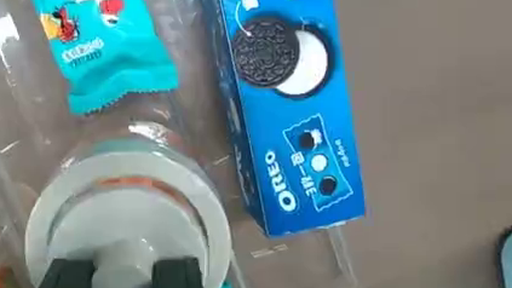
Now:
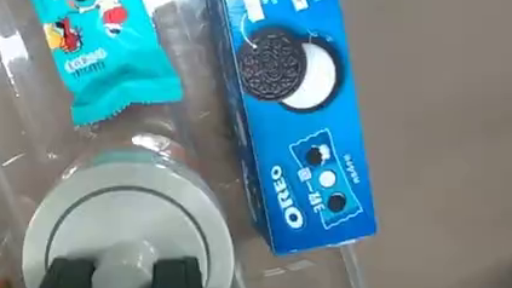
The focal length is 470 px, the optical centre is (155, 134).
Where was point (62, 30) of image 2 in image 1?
[59, 21]
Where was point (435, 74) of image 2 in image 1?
[424, 59]
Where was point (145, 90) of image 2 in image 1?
[141, 78]
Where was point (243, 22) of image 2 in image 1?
[238, 10]
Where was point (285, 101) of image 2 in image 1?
[278, 87]
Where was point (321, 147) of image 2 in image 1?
[313, 131]
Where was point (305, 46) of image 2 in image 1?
[298, 33]
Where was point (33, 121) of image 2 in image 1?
[29, 107]
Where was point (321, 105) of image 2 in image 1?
[313, 91]
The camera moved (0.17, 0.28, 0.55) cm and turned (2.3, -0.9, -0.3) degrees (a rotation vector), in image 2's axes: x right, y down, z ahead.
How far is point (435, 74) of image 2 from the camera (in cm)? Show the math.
Match in image 1: (424, 59)
Lens distortion: small
Corrected for the turn = (424, 59) rotated by (-2.3, 0.9, 0.3) degrees = (433, 79)
Shift in y = 79 - 74 = 5 px, too small to triangulate
Depth ~ 33.9 cm
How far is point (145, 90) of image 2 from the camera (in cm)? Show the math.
Match in image 1: (141, 78)
Lens distortion: small
Corrected for the turn = (141, 78) rotated by (-2.3, 0.9, 0.3) degrees = (149, 97)
Shift in y = 97 - 90 = 7 px, too small to triangulate
Depth ~ 22.2 cm
